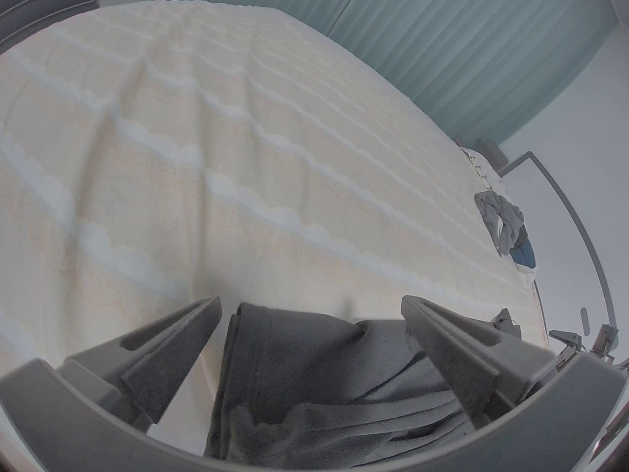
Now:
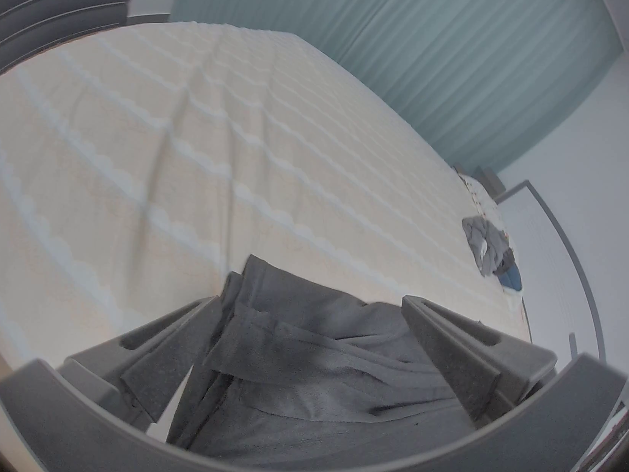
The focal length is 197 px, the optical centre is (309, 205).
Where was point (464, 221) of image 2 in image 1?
[476, 197]
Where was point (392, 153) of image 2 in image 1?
[399, 126]
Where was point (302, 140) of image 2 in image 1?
[299, 111]
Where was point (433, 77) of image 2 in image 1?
[427, 47]
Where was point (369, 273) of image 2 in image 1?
[403, 276]
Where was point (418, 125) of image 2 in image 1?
[415, 98]
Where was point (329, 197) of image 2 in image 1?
[343, 181]
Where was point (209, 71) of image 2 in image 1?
[177, 41]
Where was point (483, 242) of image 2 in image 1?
[499, 219]
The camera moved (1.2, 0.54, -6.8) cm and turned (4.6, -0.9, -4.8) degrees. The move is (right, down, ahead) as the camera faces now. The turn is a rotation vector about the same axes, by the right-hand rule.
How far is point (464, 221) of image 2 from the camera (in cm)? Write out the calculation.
Same point in image 1: (476, 197)
Lens distortion: too large to triangulate
Depth ≈ 61.7 cm
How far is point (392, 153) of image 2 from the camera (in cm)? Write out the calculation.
Same point in image 1: (399, 126)
Lens distortion: too large to triangulate
Depth ≈ 52.8 cm
